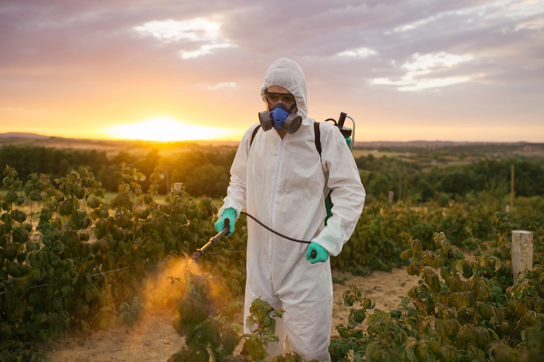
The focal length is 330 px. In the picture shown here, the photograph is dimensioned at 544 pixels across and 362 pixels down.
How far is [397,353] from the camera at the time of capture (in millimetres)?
1153

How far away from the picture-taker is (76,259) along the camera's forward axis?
260 cm

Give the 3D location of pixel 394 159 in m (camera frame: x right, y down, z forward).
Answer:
(20.17, -3.48, 54.19)

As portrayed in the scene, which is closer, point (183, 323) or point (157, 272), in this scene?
point (183, 323)

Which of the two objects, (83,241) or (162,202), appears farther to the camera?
(162,202)

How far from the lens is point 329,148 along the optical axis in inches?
67.8

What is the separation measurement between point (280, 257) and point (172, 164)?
99.0ft

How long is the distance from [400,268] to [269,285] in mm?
4152

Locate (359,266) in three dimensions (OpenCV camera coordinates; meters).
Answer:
(1.31, 1.28, 4.91)

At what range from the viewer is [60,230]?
2.42 meters

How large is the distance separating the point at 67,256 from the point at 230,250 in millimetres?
1609

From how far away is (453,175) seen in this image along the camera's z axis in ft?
136

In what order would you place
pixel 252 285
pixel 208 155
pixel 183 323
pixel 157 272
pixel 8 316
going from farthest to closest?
pixel 208 155 → pixel 157 272 → pixel 8 316 → pixel 252 285 → pixel 183 323

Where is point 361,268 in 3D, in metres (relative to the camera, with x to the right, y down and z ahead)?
(1.34, 1.30, 4.88)

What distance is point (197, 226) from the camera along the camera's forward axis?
9.93ft

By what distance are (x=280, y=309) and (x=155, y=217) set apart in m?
1.75

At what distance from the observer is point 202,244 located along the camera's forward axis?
129 inches

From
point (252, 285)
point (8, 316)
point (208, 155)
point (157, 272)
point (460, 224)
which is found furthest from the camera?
point (208, 155)

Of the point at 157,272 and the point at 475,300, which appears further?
the point at 157,272

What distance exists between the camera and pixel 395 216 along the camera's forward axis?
5824 millimetres

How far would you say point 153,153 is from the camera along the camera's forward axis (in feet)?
97.5

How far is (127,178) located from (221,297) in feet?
4.85

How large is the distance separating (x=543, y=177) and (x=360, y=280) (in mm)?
48761
